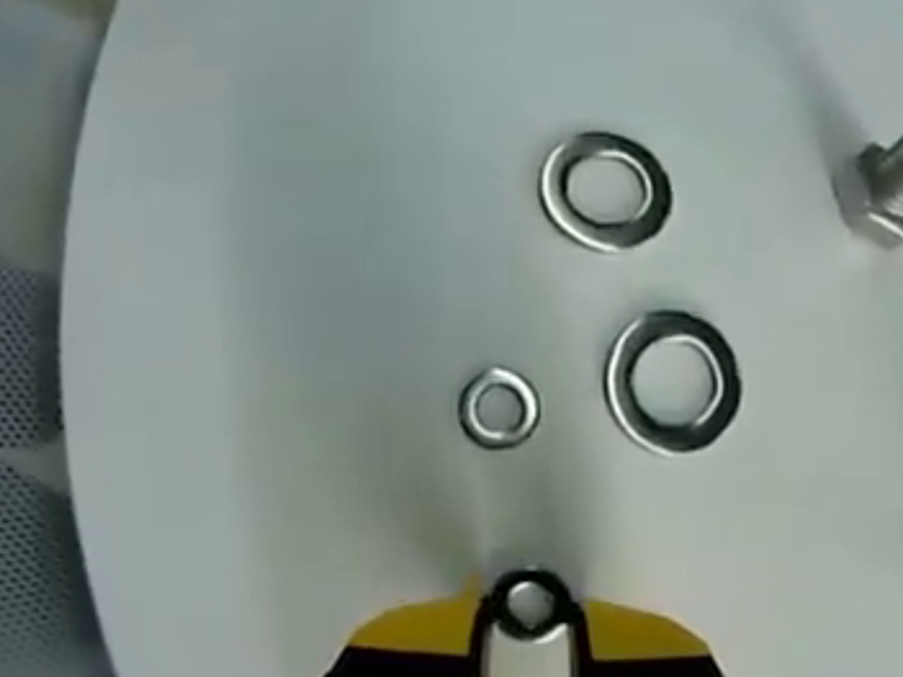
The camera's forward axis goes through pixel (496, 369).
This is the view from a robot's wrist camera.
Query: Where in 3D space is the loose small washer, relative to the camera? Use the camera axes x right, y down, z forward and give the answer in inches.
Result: -0.1, 0.4, 5.1
